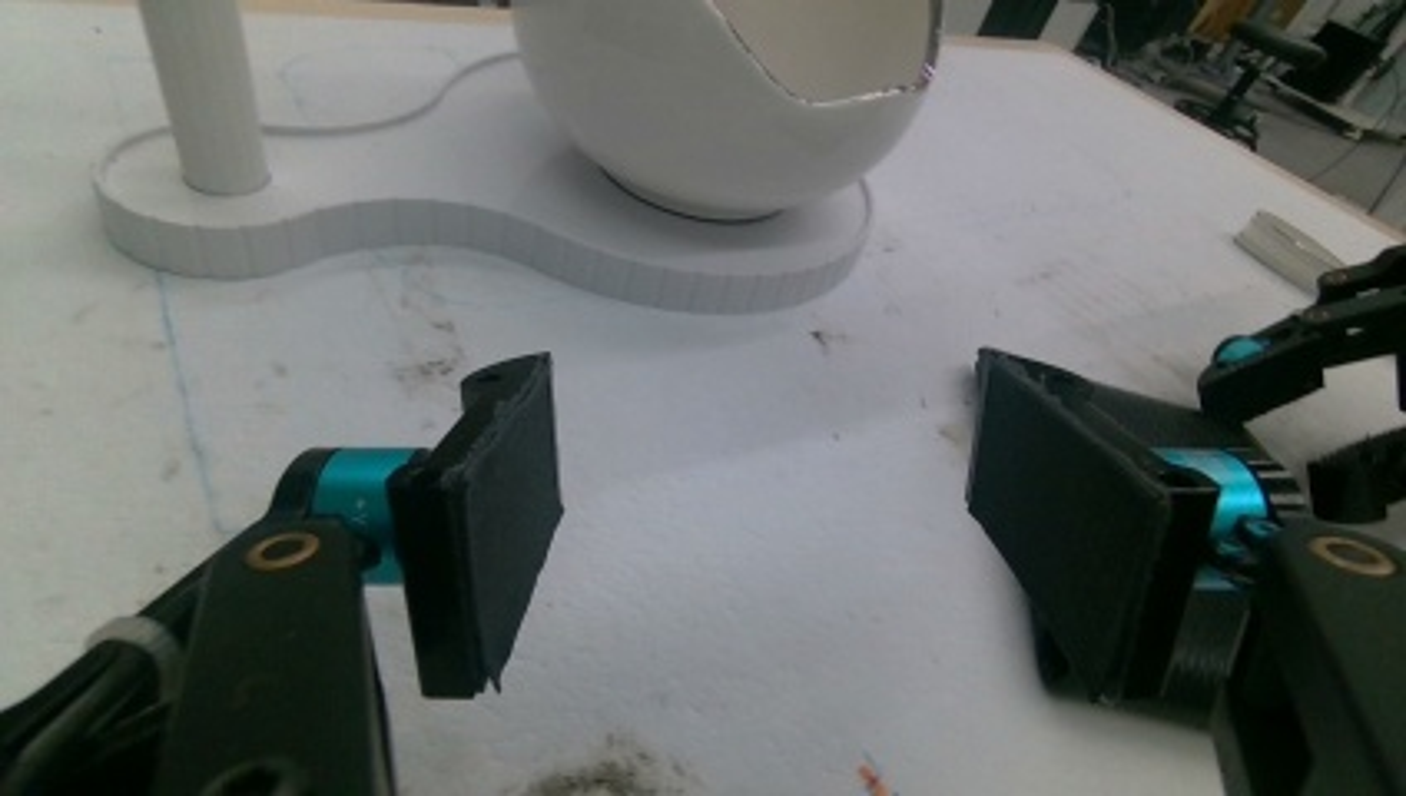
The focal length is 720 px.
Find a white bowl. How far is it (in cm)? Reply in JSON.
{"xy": [734, 101], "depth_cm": 18.6}
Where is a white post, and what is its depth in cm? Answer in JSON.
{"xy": [207, 41], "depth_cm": 16.9}
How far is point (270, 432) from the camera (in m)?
0.160
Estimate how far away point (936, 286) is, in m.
0.278
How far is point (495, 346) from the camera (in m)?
0.196
